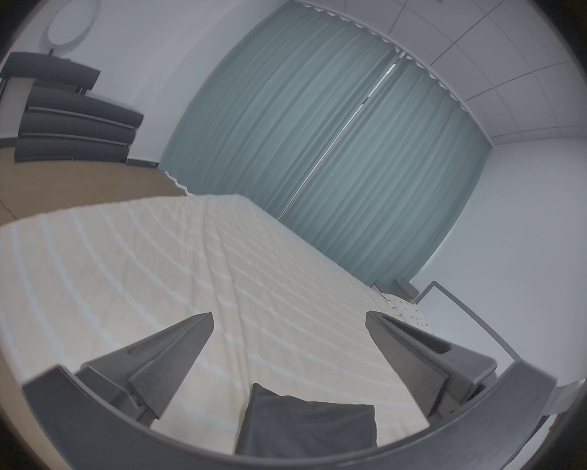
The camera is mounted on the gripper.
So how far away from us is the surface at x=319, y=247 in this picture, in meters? Approx. 1.72 m.
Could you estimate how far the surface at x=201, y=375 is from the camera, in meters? Approx. 0.19 m.
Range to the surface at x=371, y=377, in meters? Approx. 0.41 m.
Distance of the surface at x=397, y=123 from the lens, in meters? Approx. 1.33 m.
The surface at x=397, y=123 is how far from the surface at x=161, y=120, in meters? Approx. 2.45 m.
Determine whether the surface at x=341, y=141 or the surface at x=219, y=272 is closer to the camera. The surface at x=219, y=272.
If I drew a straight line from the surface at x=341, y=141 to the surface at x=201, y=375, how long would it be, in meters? Approx. 1.78 m.
